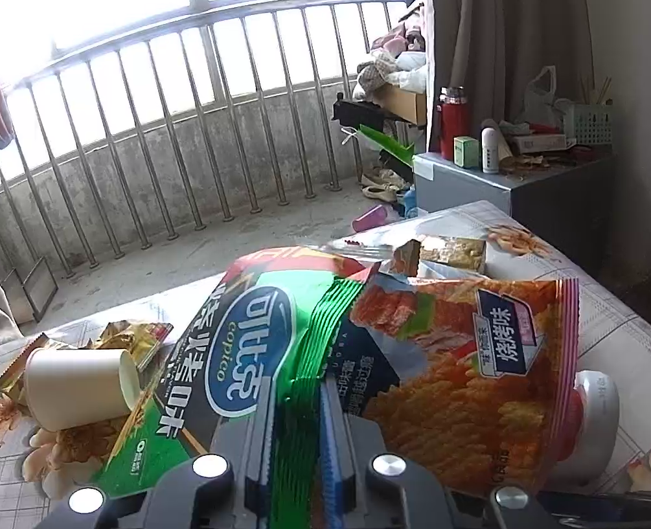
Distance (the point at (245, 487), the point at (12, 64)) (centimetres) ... 230
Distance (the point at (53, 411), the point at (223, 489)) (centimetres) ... 27
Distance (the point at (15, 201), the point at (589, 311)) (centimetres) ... 229
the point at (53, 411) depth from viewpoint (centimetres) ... 25
